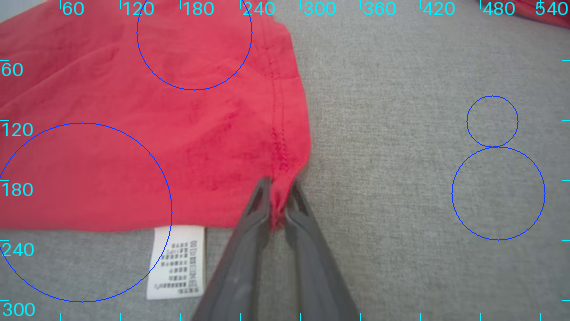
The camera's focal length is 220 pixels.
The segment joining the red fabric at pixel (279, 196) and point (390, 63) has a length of 12.1 cm.
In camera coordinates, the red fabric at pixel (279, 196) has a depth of 9.4 cm.
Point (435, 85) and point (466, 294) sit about 11.5 cm from each other.
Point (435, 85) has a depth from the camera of 13.0 cm.
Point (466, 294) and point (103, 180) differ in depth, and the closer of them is point (466, 294).
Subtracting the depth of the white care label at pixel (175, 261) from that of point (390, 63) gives 4.7 cm.
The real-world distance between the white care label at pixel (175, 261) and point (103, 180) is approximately 6.4 cm.
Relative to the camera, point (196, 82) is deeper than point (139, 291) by 5.0 cm.
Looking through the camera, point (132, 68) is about 14.8 cm away.
